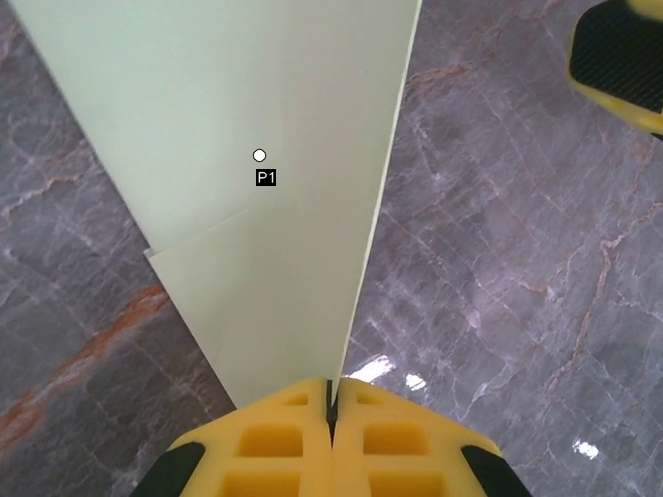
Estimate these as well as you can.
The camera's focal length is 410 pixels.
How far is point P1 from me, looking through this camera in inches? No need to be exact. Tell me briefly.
Maybe 4 inches.

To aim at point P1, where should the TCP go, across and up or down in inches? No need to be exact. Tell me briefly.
Just 1 inch to the left and 2 inches up.

